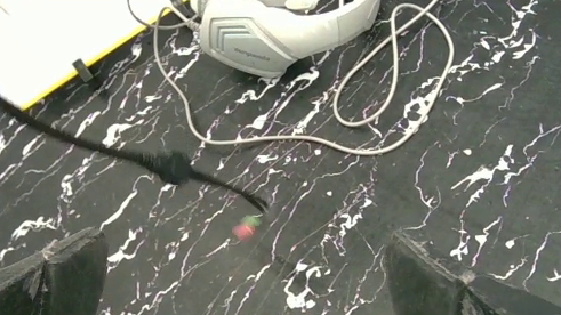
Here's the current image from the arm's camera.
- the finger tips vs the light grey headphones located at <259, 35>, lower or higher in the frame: lower
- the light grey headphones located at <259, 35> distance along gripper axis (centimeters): 34.6
